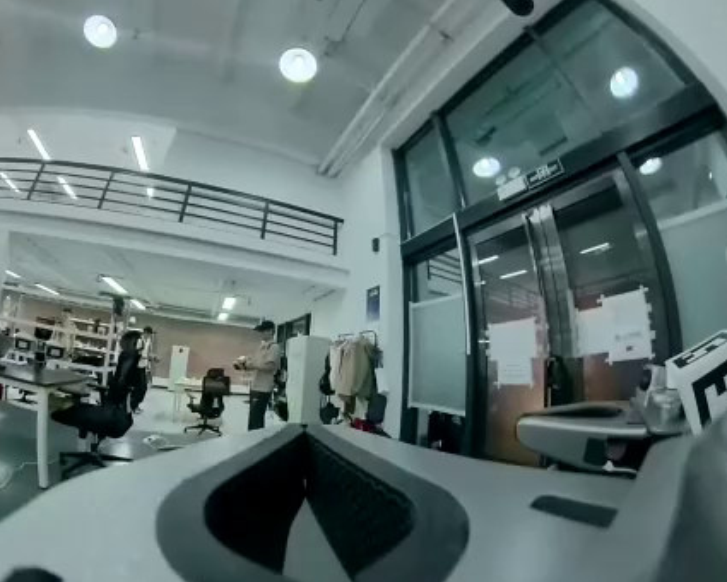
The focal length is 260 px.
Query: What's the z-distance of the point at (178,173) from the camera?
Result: The depth is 3.37m.
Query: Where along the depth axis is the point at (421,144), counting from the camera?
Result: Estimated at 3.89m.
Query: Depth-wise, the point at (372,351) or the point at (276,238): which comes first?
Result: Looks like the point at (372,351).
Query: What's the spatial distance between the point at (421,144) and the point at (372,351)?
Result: Looks like 3.26m.
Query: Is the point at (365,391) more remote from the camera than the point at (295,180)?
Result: Nope.
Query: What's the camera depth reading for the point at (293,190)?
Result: Close to 4.50m.
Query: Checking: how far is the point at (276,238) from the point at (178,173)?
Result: About 2.05m.
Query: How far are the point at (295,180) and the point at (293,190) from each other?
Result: Roughly 0.26m in a straight line.
